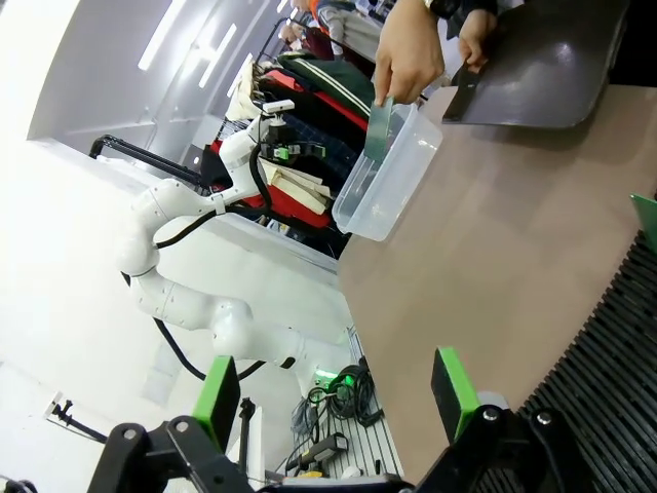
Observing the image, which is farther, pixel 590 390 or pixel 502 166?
pixel 502 166

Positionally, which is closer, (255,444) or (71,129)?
(255,444)

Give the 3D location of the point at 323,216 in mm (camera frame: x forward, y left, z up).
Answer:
(2180, 31, 235)

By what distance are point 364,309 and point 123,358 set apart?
2045mm

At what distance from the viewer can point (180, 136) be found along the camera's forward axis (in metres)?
5.125

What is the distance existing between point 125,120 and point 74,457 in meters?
2.997

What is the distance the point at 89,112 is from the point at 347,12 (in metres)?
2.217

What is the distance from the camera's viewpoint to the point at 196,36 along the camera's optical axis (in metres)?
3.492

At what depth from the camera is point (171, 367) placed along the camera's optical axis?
86.08 inches

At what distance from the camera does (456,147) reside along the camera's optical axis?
2.281ft

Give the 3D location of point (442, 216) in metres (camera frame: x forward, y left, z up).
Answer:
(0.645, -0.205, 0.072)

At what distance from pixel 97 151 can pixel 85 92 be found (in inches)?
22.34

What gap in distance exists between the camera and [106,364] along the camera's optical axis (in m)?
2.137

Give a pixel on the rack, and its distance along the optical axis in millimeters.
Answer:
(607, 358), 244 millimeters

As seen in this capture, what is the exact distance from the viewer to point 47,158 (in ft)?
5.422

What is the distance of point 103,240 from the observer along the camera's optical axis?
73.05 inches

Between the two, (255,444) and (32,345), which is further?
(32,345)

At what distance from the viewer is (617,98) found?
329 millimetres
